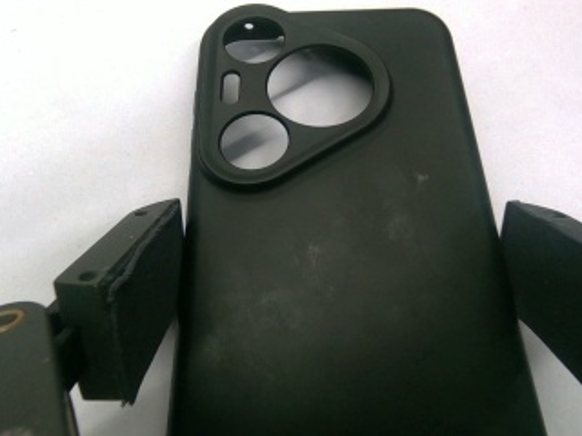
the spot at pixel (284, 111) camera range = 10.8 centimetres
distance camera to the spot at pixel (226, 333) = 8.1 centimetres
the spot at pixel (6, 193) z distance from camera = 11.3 centimetres
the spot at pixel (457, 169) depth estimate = 9.0 centimetres
